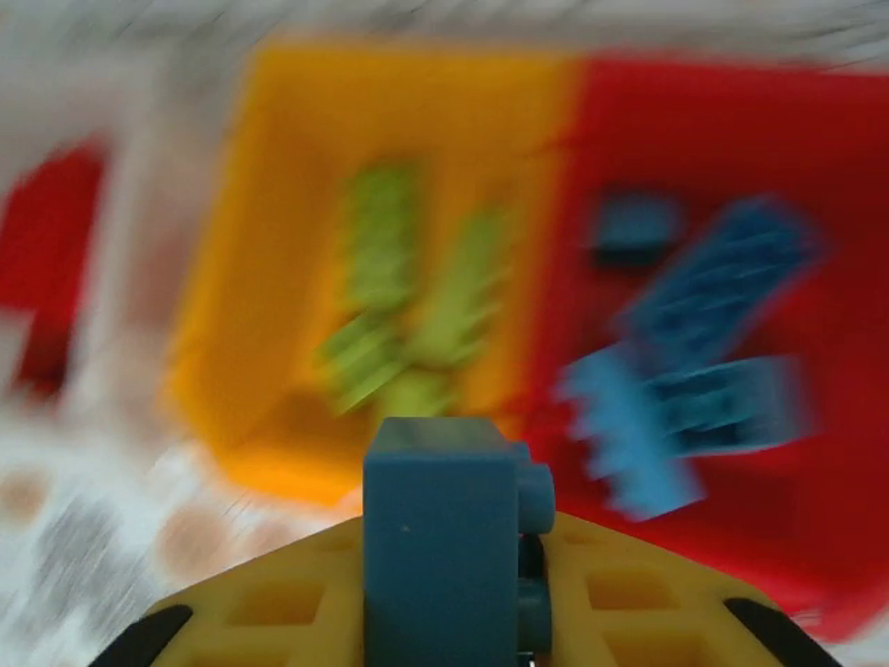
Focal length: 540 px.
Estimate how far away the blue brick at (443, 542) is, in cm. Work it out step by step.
Actual size ≈ 1.9 cm
Endpoints: (364, 542), (518, 542)
Size in the image = 518 - 364 = 154 px
Depth = focal length · actual size / size in the image = 540 · 1.9 / 154 = 6.7 cm
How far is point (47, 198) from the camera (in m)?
0.24
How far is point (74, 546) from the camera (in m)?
0.27
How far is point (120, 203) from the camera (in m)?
0.20
